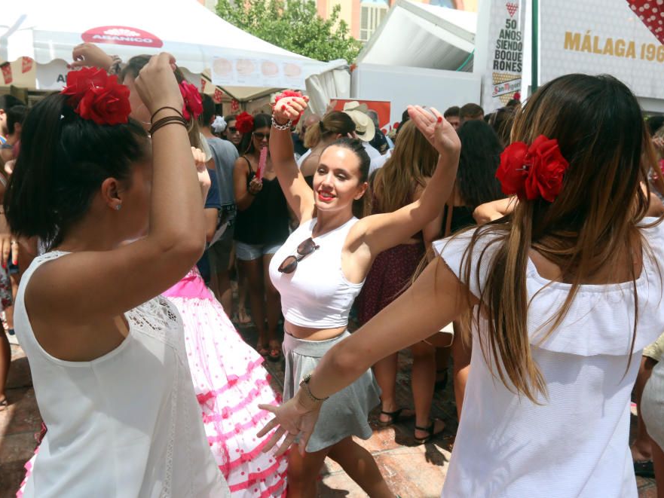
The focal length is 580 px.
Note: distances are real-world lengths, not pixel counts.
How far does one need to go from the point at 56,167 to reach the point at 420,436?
112 inches

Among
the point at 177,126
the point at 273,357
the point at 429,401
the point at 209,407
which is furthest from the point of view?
the point at 273,357

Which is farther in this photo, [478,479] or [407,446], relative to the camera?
[407,446]

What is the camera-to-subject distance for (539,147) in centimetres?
119

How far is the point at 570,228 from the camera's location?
127 centimetres

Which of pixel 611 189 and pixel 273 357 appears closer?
pixel 611 189

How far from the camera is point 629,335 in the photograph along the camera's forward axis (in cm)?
126

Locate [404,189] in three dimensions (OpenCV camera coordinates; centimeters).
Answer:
(42, -35, 339)

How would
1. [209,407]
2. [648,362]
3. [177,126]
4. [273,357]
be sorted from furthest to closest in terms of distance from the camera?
[273,357] > [648,362] > [209,407] > [177,126]

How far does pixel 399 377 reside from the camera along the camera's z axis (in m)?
4.45

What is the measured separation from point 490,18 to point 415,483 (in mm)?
8013

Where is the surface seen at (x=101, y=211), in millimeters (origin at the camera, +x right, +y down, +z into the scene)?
(-535, -87, 1336)

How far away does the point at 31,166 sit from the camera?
127 centimetres

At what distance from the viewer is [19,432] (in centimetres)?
352

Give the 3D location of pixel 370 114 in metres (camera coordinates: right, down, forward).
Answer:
(0.42, -1.47, 6.32)

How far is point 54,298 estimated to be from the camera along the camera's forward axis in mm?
1144

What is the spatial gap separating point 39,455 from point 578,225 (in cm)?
134

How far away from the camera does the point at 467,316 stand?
1322 mm

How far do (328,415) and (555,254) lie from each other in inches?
54.5

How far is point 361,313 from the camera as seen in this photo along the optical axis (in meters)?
3.85

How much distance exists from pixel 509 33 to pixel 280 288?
8.27 m

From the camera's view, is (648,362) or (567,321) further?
(648,362)

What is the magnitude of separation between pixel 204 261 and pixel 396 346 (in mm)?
3258
